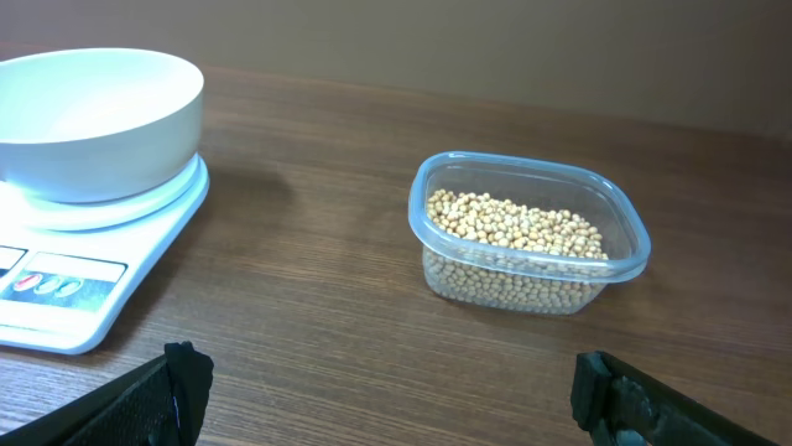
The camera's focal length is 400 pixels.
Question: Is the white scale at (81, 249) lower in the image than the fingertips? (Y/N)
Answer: N.

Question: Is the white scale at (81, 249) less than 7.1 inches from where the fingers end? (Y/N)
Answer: N.

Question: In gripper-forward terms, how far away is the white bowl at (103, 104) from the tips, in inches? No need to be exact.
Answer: 12

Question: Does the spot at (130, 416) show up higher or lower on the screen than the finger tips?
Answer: Lower.

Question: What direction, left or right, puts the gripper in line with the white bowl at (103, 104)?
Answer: left

